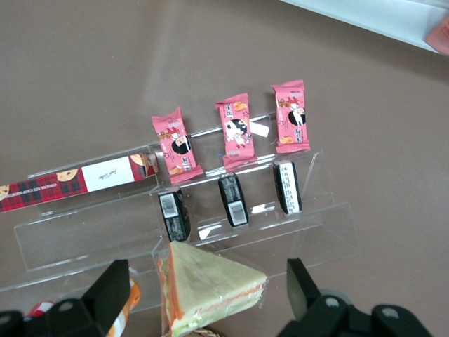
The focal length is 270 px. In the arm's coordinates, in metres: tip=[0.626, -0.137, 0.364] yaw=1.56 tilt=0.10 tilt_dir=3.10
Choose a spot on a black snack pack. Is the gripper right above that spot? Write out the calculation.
Black snack pack: at (231, 192)
Spot straight below the gripper: (221, 201)
Offset right in the image ≈ 0.015 m
Offset up in the image ≈ 0.012 m
Image right, in the arm's axes = (cos(yaw), sin(yaw)) = (cos(1.56), sin(1.56)) = (0.011, 1.000)
Image up, in the arm's axes = (-sin(yaw), cos(yaw)) = (-1.000, 0.011)
Move = offset right · image right + offset up · image up = 0.015 · (0.011, 1.000) + 0.012 · (-1.000, 0.011) = (-0.012, 0.015) m
Goal = tip + move = (0.626, -0.137) + (-0.012, 0.015) = (0.614, -0.122) m
Length of the move = √((-0.012)² + 0.015²) = 0.019 m
Lined up (within 0.02 m)? 0.019 < 0.02, so yes
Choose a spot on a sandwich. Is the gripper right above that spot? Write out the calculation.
Sandwich: at (208, 287)
Spot straight below the gripper: (221, 201)
Offset right in the image ≈ -0.015 m
Offset up in the image ≈ -0.088 m
Image right, in the arm's axes = (cos(yaw), sin(yaw)) = (cos(1.56), sin(1.56)) = (0.011, 1.000)
Image up, in the arm's axes = (-sin(yaw), cos(yaw)) = (-1.000, 0.011)
Move = offset right · image right + offset up · image up = -0.015 · (0.011, 1.000) + (-0.088) · (-1.000, 0.011) = (0.088, -0.016) m
Goal = tip + move = (0.626, -0.137) + (0.088, -0.016) = (0.714, -0.153) m
Length of the move = √(0.088² + (-0.016)²) = 0.089 m
Lined up (within 0.02 m)? 0.089 ≥ 0.02, so no
